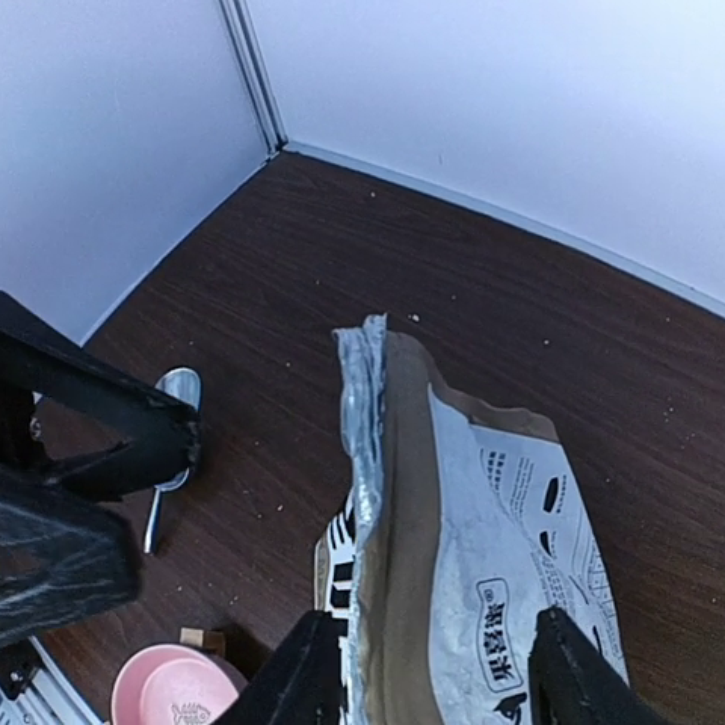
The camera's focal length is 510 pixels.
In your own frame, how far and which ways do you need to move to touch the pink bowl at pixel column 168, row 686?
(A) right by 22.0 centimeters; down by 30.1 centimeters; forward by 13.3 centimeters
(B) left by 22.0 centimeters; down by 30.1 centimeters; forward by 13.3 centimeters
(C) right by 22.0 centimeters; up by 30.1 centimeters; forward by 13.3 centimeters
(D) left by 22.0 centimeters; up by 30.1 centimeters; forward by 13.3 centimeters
B
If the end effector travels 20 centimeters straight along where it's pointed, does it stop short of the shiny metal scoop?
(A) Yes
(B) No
A
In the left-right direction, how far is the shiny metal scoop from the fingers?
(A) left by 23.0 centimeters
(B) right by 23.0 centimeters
A
